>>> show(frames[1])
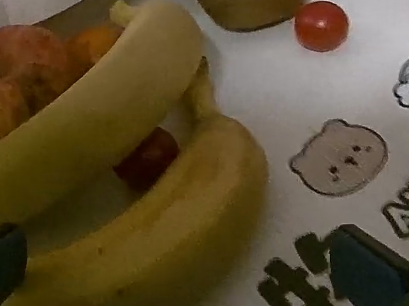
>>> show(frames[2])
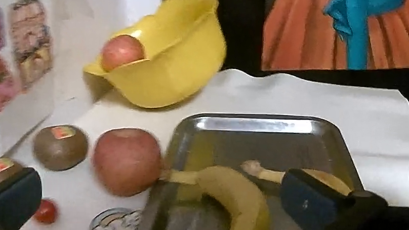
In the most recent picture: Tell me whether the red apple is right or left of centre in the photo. left
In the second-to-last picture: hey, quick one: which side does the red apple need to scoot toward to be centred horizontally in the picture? right
